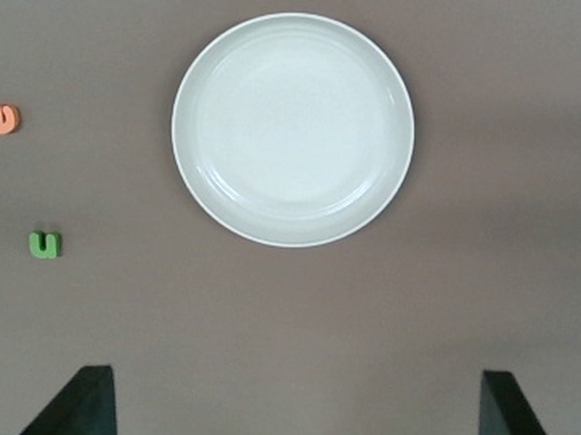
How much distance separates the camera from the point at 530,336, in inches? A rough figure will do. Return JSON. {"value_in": 23}
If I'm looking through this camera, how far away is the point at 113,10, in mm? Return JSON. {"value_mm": 500}
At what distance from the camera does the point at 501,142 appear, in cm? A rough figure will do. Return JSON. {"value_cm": 52}
